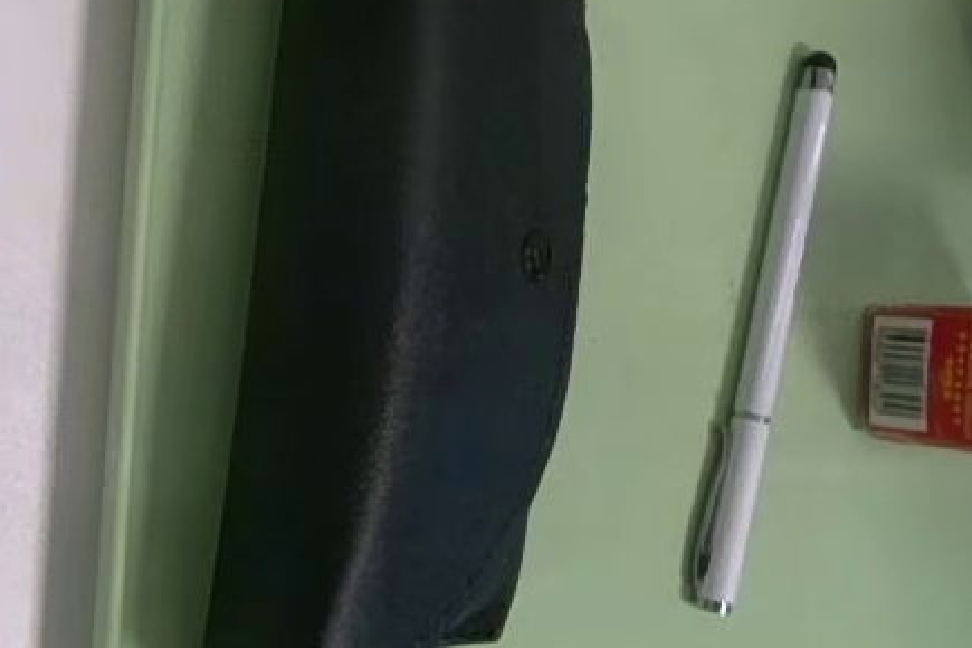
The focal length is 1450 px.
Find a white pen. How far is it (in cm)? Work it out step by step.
Pixel: (774, 302)
Endpoints: (708, 609), (826, 54)
Apparent size = √((826 − 708)² + (609 − 54)²) = 567 px
Physical size ≈ 13.8 cm
Depth = focal length × physical size ÷ apparent size = 1450 × 13.8 ÷ 567 = 35.3 cm
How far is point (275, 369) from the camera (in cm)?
25.9
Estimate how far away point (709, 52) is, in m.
0.348
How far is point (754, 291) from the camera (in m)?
0.355
